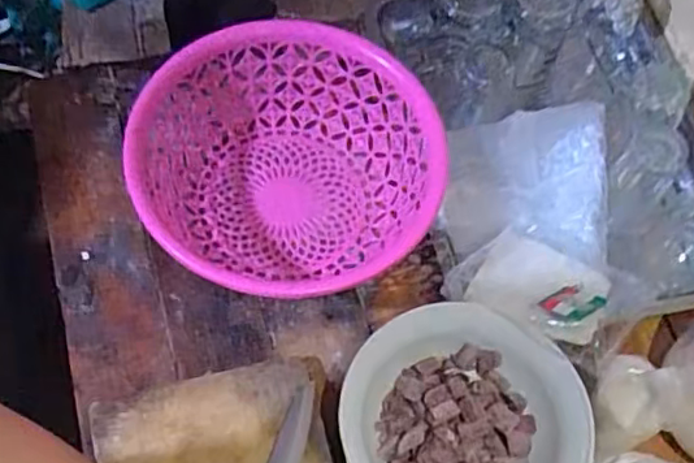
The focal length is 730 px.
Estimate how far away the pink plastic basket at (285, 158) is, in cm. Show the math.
Edges: (122, 158), (448, 158)
Real size ≈ 28.8 cm
Apparent size = 448 − 122 = 326 px
Distance from the camera = focal length × real size ÷ apparent size = 730 × 28.8 ÷ 326 = 64.5 cm
